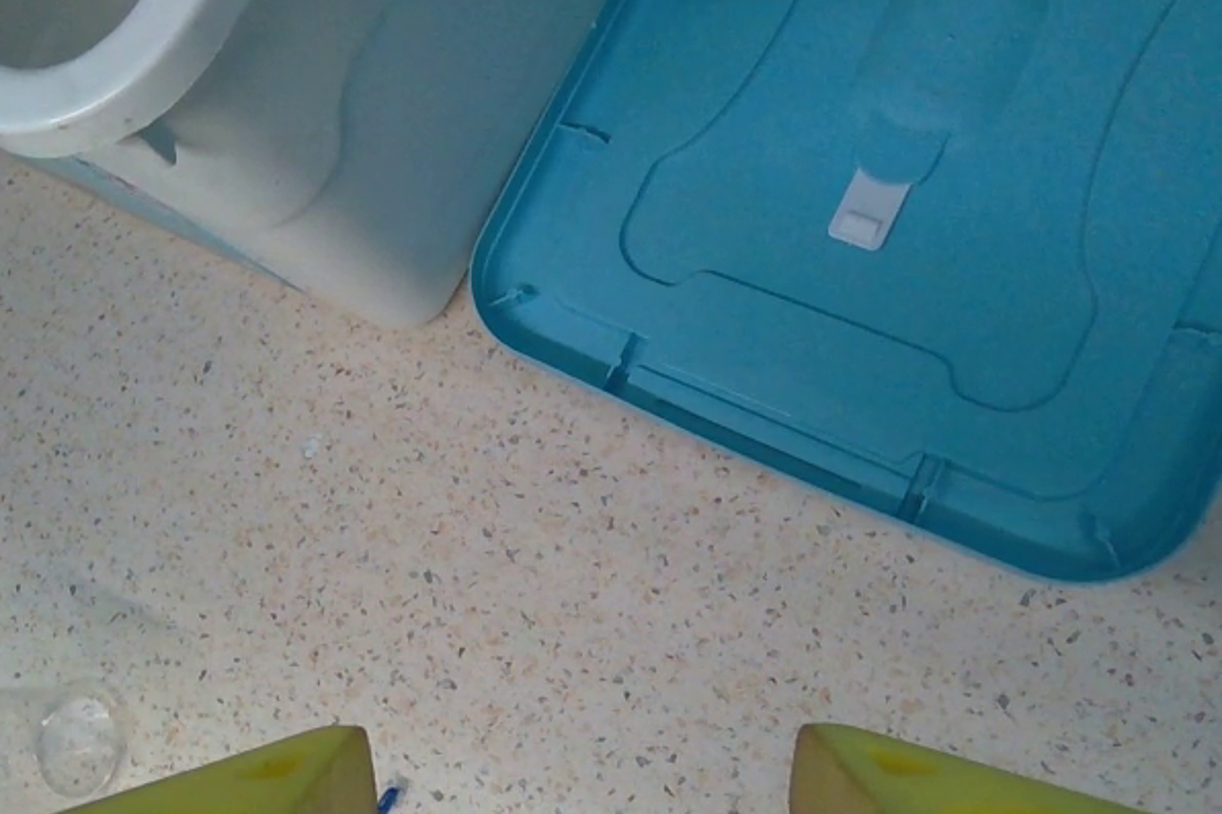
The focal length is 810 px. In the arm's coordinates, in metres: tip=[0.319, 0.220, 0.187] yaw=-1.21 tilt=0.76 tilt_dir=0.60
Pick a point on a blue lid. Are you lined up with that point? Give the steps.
Blue lid: at (874, 224)
Where the gripper would land if lowered straight down: (699, 718)
Error right in the image ≈ 0.069 m
Error up in the image ≈ 0.162 m
Image right, in the arm's axes = (cos(yaw), sin(yaw)) = (cos(-1.21), sin(-1.21)) = (0.353, -0.936)
Image up, in the arm's axes = (-sin(yaw), cos(yaw)) = (0.936, 0.353)
Move = error right × image right + error up × image up = 0.069 × (0.353, -0.936) + 0.162 × (0.936, 0.353) = (0.176, -0.007) m
Target = tip + move = (0.319, 0.220) + (0.176, -0.007) = (0.495, 0.213) m
Length of the move = √(0.176² + (-0.007)²) = 0.176 m
Lined up (within 0.02 m)? 0.176 ≥ 0.02, so no
